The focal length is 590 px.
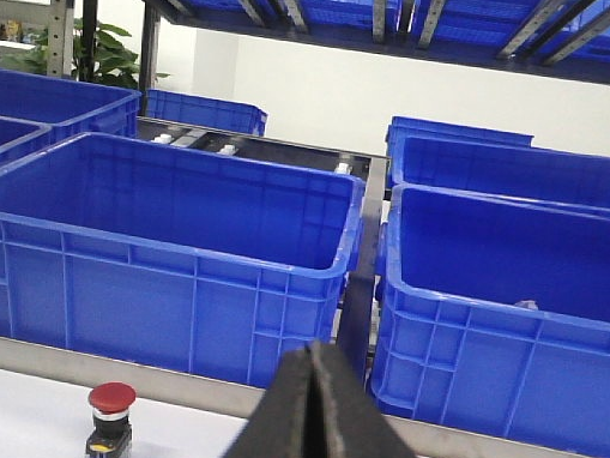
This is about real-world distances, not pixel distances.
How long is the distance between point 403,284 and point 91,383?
0.357m

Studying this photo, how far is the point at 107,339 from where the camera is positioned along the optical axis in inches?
25.31

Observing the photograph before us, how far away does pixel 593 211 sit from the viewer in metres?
0.847

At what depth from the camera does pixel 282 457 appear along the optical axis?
7.6 cm

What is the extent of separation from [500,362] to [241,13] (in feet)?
7.080

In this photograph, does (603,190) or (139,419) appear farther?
(603,190)

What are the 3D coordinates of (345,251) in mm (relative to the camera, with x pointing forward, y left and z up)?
(616, -43, -23)

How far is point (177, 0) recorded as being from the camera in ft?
7.615

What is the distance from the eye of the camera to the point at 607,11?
5.524ft

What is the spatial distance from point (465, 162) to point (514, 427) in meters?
0.659

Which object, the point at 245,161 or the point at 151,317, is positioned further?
the point at 245,161

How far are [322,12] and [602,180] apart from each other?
1.343 m

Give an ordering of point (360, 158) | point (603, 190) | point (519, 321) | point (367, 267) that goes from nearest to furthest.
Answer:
1. point (519, 321)
2. point (367, 267)
3. point (603, 190)
4. point (360, 158)

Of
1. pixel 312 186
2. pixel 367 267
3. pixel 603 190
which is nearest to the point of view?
pixel 312 186

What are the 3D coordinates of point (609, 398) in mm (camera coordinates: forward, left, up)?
(568, -289, -161)

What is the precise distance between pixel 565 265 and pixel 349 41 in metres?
1.731

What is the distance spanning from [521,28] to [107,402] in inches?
72.78

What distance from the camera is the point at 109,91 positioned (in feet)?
3.951

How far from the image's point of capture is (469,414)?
60.3 cm

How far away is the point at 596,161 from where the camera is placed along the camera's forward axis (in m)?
1.129

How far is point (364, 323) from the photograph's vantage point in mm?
770

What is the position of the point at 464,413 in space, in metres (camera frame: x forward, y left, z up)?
(0.604, -0.162, -0.187)
